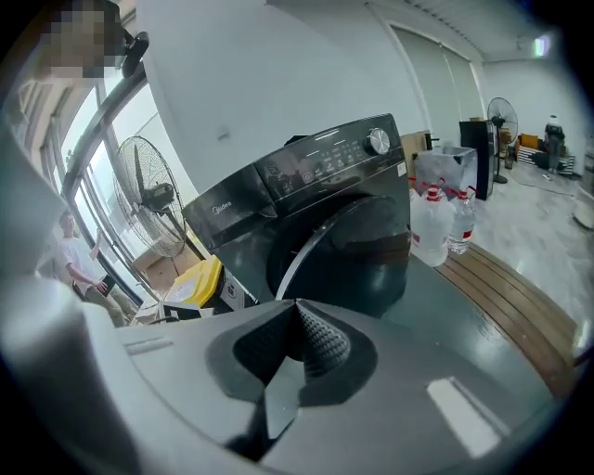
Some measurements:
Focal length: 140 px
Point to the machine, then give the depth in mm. (316, 185), 295 millimetres
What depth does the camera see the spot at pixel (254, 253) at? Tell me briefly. Estimated at 337 millimetres.
